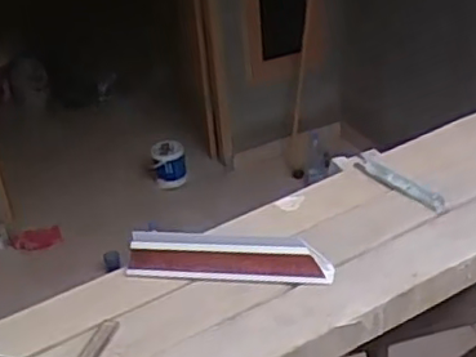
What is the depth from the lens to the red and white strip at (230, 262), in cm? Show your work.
Edges: (128, 254), (332, 265)
Physical span across the line of sight ≈ 33.8 cm
Span in pixels = √((332 − 128)² + (265 − 254)²) = 204 px
Focal length ≈ 760 px
Distance from the camera = focal length × physical span ÷ span in pixels = 760 × 33.8 ÷ 204 = 125.9 cm
